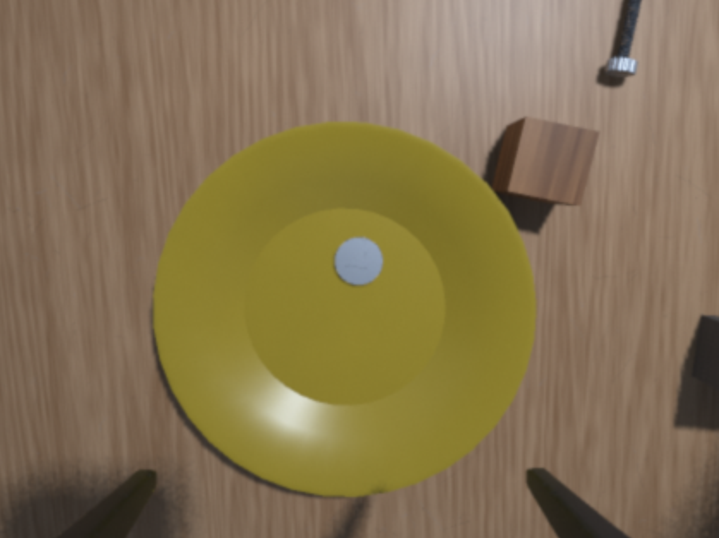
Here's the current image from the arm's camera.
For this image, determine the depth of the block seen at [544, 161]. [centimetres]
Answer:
Looks like 21.9 centimetres.
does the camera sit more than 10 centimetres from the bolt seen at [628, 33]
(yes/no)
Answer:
yes
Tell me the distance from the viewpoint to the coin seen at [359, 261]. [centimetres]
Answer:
The depth is 24.7 centimetres.
